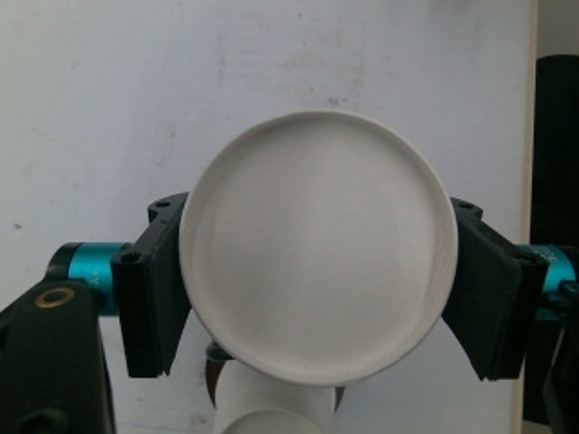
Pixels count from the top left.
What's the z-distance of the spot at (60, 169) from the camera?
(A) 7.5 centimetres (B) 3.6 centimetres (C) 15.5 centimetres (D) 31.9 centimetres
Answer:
(D) 31.9 centimetres
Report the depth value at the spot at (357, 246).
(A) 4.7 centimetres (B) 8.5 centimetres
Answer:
(B) 8.5 centimetres
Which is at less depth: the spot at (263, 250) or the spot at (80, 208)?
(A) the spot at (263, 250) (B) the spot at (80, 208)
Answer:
(A) the spot at (263, 250)
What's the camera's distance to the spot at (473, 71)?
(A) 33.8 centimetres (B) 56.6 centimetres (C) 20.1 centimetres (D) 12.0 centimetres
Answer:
(A) 33.8 centimetres
